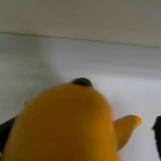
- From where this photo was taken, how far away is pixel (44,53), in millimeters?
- I'd estimate 225 mm.
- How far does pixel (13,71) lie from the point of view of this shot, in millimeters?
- 212 mm or so.
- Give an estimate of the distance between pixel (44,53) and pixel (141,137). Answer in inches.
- My estimate is 7.0 in.
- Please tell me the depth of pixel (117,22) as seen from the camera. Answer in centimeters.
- 19.6 cm from the camera.
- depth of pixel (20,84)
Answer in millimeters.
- It's 202 mm away.
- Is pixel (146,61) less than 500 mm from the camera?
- yes
